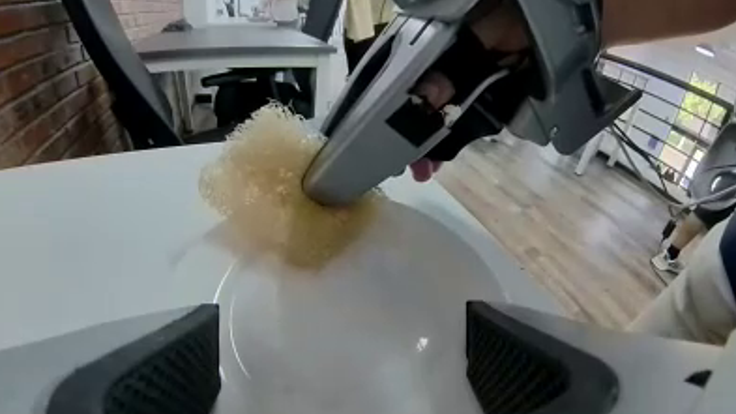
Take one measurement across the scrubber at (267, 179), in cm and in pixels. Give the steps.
Real span: about 8.6 cm
Edges: (228, 138), (339, 252)
Span in the image = sqrt((339 - 228)^2 + (252 - 138)^2) = 159 px
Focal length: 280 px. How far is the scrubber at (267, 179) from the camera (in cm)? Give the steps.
Depth = focal length * real span / span in the image = 280 * 8.6 / 159 = 15.1 cm
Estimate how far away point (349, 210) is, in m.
0.155
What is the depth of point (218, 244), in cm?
14.9
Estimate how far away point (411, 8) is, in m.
0.135
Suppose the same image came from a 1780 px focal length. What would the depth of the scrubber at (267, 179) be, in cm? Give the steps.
Depth = focal length * real span / span in the image = 1780 * 8.6 / 159 = 96.3 cm
